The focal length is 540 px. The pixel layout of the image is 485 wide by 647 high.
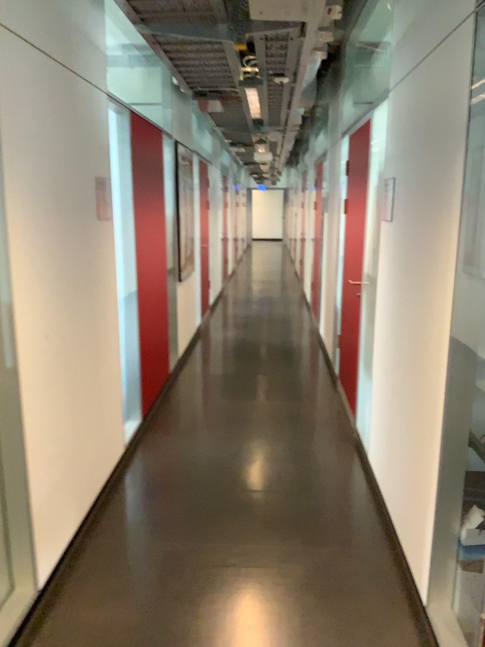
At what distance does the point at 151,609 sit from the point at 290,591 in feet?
1.87

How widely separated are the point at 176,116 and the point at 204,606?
13.5ft

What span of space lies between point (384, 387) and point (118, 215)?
6.21ft

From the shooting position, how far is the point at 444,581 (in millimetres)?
1954

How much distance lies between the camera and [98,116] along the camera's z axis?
2771 mm

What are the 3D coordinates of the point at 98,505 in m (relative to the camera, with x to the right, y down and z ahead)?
(-0.75, 1.00, 2.85)

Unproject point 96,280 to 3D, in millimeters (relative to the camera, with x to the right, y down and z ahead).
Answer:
(-750, -185, 2787)

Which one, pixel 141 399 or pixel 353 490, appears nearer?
pixel 353 490

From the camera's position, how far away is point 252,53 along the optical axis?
248cm

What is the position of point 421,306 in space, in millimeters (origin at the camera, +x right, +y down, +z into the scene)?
(716, -42, 2146)

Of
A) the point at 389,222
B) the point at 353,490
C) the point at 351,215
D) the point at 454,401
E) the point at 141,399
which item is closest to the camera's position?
the point at 454,401

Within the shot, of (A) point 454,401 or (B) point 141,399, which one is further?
(B) point 141,399

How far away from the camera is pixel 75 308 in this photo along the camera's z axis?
98.3 inches

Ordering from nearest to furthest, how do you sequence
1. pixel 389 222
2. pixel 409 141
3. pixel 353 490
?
pixel 409 141 → pixel 389 222 → pixel 353 490

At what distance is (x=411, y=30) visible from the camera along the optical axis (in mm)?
2285

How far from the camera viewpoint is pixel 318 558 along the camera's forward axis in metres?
2.46

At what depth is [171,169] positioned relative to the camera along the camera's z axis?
4922 mm

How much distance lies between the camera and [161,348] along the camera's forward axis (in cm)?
442

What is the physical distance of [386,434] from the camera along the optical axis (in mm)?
2650

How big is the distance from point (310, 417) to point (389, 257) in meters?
1.77

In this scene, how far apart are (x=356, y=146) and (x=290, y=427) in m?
1.98

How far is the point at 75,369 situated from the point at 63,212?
0.73m
